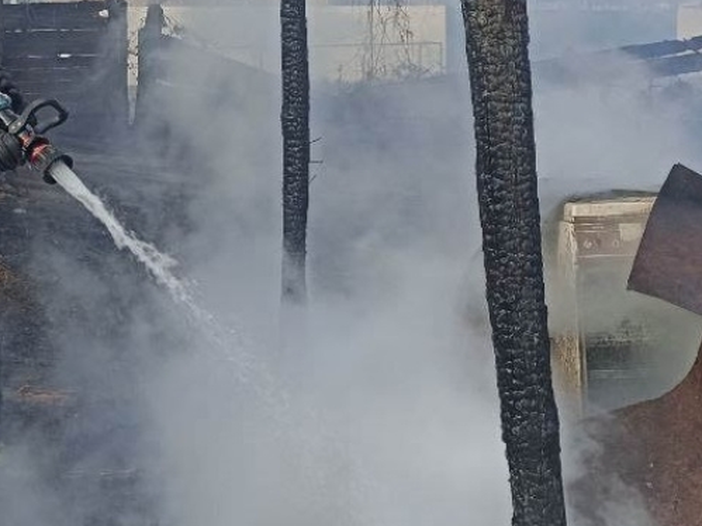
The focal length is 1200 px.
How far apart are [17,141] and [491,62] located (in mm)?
1419

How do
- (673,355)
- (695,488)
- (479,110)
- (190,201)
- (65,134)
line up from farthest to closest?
1. (65,134)
2. (190,201)
3. (673,355)
4. (695,488)
5. (479,110)

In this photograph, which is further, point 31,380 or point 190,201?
point 190,201

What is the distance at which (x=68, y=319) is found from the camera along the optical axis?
620 centimetres

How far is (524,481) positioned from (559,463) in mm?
93

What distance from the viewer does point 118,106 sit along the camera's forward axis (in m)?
11.9

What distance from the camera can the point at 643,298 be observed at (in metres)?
4.91

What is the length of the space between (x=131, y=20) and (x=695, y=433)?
902 inches

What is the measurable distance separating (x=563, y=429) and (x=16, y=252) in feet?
12.7

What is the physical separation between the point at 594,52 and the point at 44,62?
7632 mm

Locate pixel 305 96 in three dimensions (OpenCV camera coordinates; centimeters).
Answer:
(-20, -72, 516)

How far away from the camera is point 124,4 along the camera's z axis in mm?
12361

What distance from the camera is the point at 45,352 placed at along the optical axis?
5713 mm

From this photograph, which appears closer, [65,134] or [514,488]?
[514,488]

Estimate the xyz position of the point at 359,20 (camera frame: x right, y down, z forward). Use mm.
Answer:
(168, -5401, 26860)

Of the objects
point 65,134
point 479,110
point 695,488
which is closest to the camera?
point 479,110

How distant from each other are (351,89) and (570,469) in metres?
13.2

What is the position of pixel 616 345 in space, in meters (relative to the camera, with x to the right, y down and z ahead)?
(1.02, 0.32, 4.91)

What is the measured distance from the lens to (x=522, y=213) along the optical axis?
113 inches

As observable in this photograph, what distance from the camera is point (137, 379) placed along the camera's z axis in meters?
5.52

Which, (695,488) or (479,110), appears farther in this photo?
(695,488)

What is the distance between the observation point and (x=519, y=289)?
2898 mm

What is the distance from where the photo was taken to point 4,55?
1149cm
